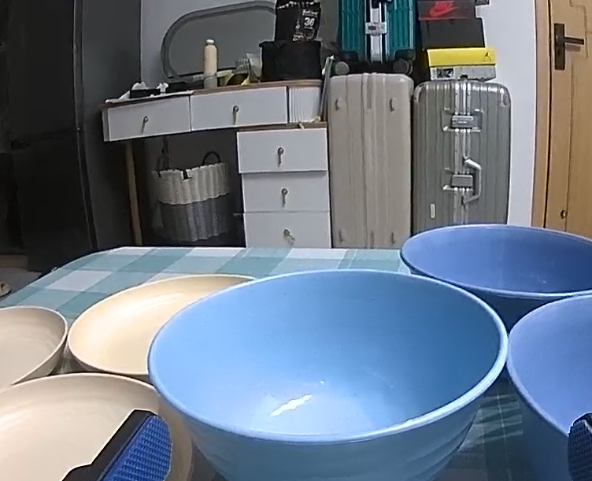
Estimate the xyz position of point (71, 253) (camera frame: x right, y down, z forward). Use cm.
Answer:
(-120.8, 5.1, 237.7)

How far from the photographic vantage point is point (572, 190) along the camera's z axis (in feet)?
7.373

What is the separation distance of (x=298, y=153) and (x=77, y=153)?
1.122 metres

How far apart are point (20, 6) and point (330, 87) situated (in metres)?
1.817

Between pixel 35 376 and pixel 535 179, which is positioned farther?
pixel 535 179

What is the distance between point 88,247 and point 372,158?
4.853 feet

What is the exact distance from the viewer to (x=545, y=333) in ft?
0.790

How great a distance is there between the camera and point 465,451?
0.865 feet

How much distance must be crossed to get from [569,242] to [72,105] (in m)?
2.322

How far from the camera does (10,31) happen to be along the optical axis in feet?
7.074

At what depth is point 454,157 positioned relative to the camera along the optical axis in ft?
5.940

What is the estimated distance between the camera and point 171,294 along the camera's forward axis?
535 mm

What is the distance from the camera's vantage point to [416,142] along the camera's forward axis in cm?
186.8

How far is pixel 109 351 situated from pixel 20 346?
118mm

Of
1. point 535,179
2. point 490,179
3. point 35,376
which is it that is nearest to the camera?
point 35,376

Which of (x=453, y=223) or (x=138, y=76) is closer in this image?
(x=453, y=223)

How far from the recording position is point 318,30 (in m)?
2.190

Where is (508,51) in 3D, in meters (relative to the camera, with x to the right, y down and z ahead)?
(1.040, -0.988, 2.148)

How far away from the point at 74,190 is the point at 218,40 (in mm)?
1065

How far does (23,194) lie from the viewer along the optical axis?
240.8cm

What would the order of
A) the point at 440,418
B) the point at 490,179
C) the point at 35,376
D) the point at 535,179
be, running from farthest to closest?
the point at 535,179 > the point at 490,179 > the point at 35,376 > the point at 440,418

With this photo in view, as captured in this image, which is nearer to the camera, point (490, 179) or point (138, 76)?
point (490, 179)

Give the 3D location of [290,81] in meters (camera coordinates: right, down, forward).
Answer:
(-0.035, -0.668, 1.955)
